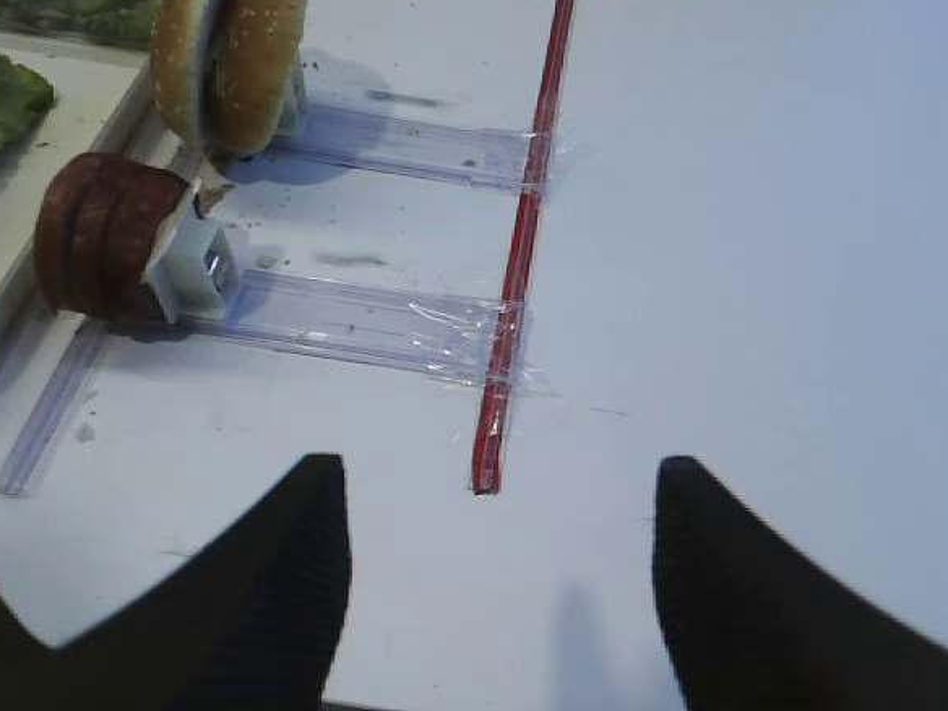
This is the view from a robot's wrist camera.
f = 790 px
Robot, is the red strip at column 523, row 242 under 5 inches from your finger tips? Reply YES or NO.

NO

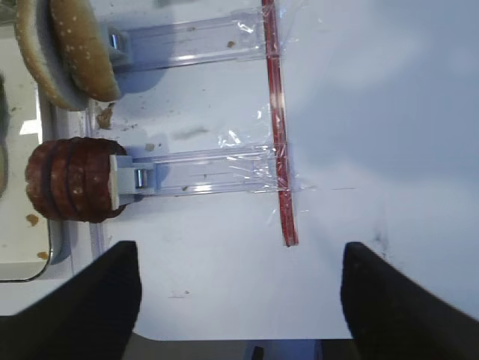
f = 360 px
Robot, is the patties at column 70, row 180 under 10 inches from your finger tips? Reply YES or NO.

YES

